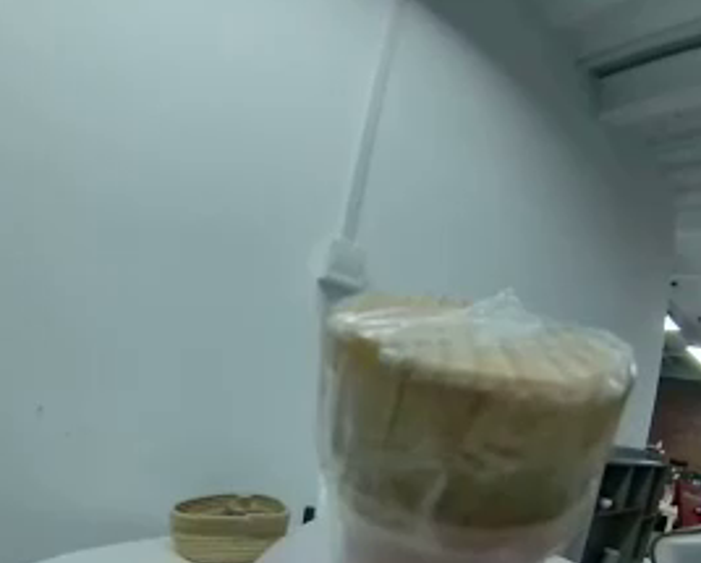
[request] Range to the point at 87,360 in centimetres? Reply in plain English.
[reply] From where the picture was taken, the point at 87,360 is about 62.9 cm away.
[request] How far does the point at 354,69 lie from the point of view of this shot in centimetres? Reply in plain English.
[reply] From where the picture was taken, the point at 354,69 is about 98.2 cm away.
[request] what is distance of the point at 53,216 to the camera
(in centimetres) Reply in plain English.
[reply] The point at 53,216 is at a depth of 64.1 cm.
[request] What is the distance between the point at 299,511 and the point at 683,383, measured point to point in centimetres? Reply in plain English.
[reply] distance from the point at 299,511 to the point at 683,383 is roughly 490.4 cm
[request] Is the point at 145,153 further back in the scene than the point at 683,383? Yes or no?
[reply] no
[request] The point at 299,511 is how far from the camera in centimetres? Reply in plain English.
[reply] The camera sees the point at 299,511 at a depth of 75.9 cm.
